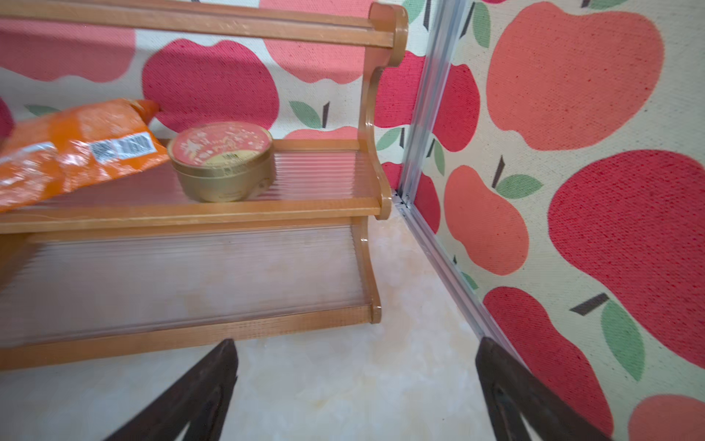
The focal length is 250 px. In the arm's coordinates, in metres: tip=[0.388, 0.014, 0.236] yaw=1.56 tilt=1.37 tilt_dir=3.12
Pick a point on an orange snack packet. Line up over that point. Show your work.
Orange snack packet: at (72, 152)
Where the gripper would land: below the picture
Error right in the picture ≈ -0.255 m
Error up in the picture ≈ 0.160 m
Picture right, in the arm's axes = (cos(yaw), sin(yaw)) = (cos(1.56), sin(1.56)) = (0.011, 1.000)
Picture up, in the arm's axes = (-sin(yaw), cos(yaw)) = (-1.000, 0.011)
Move = error right × picture right + error up × picture up = -0.255 × (0.011, 1.000) + 0.160 × (-1.000, 0.011) = (-0.163, -0.253) m
New position = tip + move = (0.388, 0.014) + (-0.163, -0.253) = (0.225, -0.239) m
Distance to move = √((-0.163)² + (-0.253)²) = 0.301 m
Lined up to begin with (within 0.02 m)? 0.301 ≥ 0.02, so no
